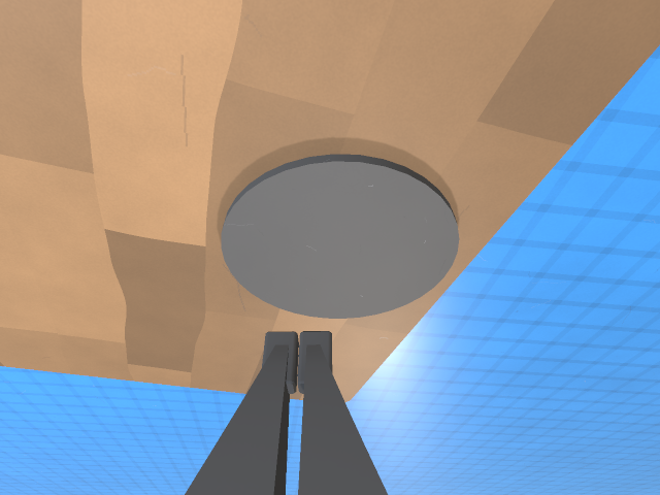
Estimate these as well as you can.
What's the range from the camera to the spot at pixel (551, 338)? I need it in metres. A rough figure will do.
Close to 0.23 m.

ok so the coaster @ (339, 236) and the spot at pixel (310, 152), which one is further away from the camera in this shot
It's the coaster @ (339, 236).

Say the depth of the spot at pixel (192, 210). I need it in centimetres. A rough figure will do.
Depth: 15 cm.

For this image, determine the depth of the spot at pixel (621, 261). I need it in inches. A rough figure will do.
About 7 in.

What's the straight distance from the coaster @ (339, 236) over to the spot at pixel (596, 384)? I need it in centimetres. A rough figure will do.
About 23 cm, straight-line.

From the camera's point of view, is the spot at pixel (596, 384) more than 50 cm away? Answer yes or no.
no

